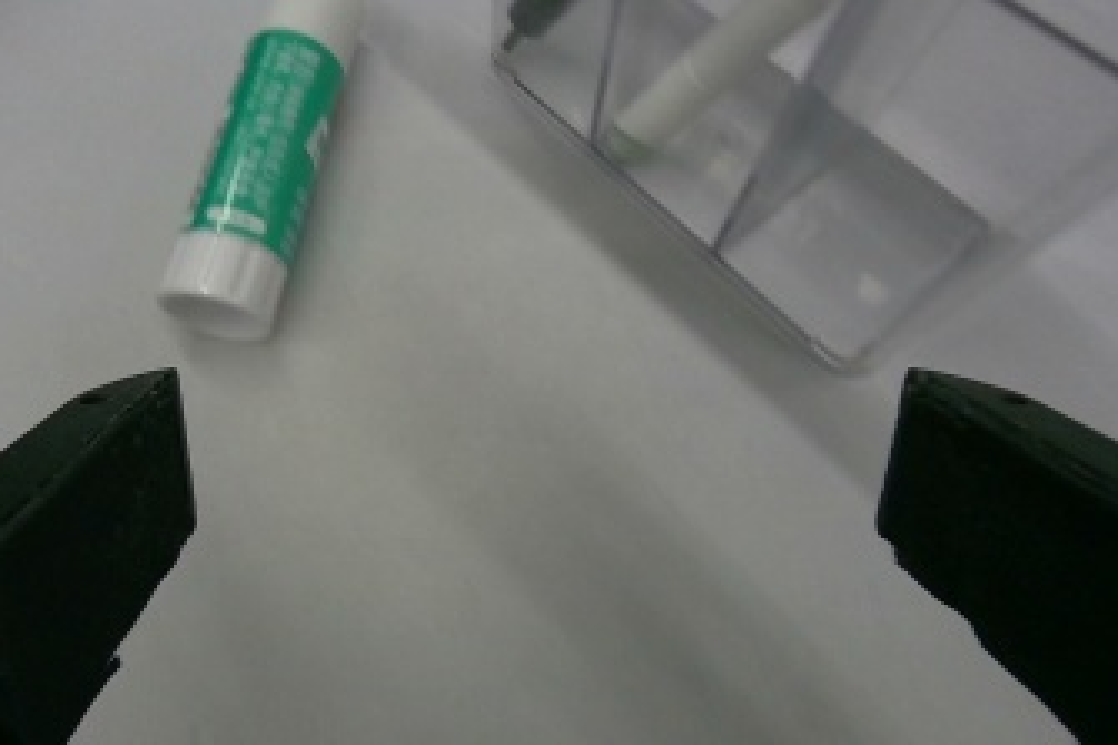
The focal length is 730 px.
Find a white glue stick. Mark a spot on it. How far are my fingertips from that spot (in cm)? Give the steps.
Where the fingertips would meet: at (522, 399), depth ≈ 11.2 cm
White glue stick: at (235, 255), depth ≈ 15.3 cm
Ahead = object depth − fingertip depth = 15.3 − 11.2 = 4.1 cm
Right of the fingertips ≈ -5.7 cm
Down from the fingertips ≈ -2.7 cm
Distance = √(ahead² + right² + down²) = √(4.1² + (-5.7)² + (-2.7)²) = 7.5 cm
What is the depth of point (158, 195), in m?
0.186
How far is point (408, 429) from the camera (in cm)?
15.9
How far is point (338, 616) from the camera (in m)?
0.144
